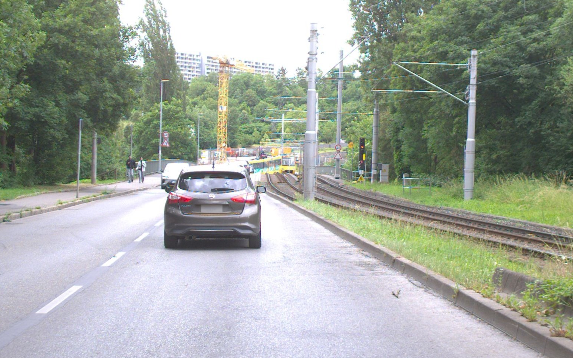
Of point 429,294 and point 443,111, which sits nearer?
point 429,294

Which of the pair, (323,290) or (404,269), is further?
(404,269)

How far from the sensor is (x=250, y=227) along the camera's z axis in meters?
22.0

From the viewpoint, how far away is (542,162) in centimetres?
6328

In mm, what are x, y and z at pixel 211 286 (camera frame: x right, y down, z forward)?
(-966, 1388, 16474)

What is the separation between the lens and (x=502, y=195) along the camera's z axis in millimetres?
57520

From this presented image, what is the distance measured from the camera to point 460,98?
64.1 m

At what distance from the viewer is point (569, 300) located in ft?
37.2

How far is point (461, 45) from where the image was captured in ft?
210

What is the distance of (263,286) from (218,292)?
990 mm

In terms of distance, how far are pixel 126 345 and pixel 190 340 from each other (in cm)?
61

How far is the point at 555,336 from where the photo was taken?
10.7m

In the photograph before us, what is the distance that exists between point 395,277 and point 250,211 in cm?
445

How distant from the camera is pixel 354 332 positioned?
1211 centimetres

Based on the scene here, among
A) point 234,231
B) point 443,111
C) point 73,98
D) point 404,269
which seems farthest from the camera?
point 443,111

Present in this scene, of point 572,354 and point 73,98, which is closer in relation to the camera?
point 572,354

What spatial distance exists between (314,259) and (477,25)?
45296 millimetres

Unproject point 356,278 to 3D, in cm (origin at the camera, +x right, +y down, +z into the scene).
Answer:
(98, 139, 1795)

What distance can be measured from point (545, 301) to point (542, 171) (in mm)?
56080

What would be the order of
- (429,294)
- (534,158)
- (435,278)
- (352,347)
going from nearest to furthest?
(352,347) < (429,294) < (435,278) < (534,158)

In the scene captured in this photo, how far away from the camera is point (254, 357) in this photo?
10.4 meters

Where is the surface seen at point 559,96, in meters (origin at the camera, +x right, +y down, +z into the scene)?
(12.90, -3.84, 60.10)

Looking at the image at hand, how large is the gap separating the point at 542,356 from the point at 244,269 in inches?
359
